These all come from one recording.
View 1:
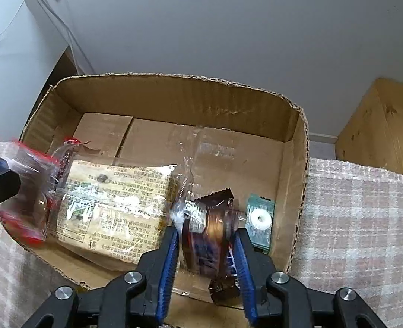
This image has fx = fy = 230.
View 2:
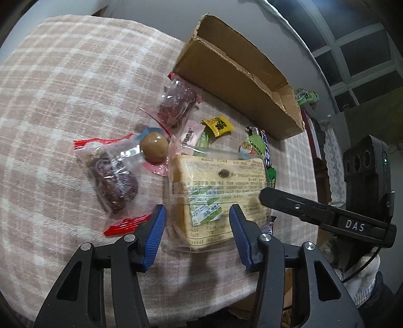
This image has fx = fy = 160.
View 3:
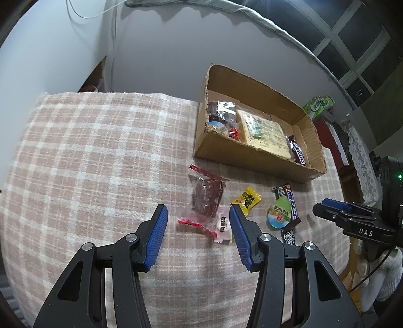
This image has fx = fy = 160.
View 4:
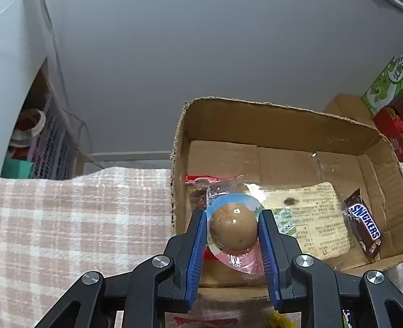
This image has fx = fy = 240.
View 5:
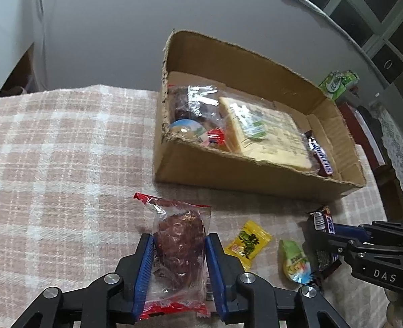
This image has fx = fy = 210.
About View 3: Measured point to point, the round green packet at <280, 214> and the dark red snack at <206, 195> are 0.124 meters apart.
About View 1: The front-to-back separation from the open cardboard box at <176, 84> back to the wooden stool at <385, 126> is 0.297 meters.
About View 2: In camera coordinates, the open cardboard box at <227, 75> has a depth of 0.168 meters.
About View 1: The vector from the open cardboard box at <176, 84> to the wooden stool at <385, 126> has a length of 0.608 meters.
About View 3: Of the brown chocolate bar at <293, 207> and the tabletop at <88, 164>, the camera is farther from the brown chocolate bar.
